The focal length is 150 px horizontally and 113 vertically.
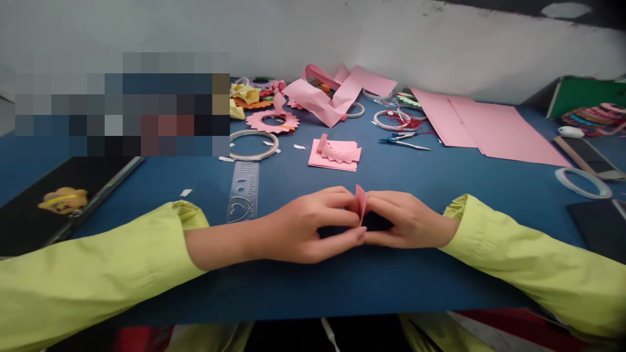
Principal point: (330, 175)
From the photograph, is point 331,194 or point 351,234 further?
point 331,194

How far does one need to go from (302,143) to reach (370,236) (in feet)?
0.752

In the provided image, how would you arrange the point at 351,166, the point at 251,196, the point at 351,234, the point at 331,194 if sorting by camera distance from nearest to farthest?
1. the point at 351,234
2. the point at 331,194
3. the point at 251,196
4. the point at 351,166

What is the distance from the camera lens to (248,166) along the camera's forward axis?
0.798 feet

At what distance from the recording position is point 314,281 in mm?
167

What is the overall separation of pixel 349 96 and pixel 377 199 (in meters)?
0.341

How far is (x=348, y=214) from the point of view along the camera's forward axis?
5.67 inches

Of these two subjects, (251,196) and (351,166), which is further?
(351,166)

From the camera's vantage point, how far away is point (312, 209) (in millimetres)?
137

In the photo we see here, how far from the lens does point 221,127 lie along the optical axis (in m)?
0.294

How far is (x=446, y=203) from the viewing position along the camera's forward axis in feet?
0.778

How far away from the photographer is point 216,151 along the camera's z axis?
299 mm

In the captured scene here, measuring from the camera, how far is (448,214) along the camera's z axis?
0.226 meters

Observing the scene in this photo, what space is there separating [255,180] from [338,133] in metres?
0.199

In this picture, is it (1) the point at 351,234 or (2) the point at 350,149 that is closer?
(1) the point at 351,234

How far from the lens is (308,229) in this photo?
132 millimetres

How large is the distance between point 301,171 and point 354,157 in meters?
0.099

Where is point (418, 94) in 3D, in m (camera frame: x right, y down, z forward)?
(0.258, -0.316, 0.448)

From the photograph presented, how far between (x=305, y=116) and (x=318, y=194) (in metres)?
0.270

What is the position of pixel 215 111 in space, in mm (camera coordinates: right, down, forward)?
(-222, -164, 295)

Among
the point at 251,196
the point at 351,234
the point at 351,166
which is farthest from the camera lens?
the point at 351,166

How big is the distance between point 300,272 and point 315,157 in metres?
0.206

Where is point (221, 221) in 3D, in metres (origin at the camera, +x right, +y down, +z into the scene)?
(-0.135, 0.075, 0.189)
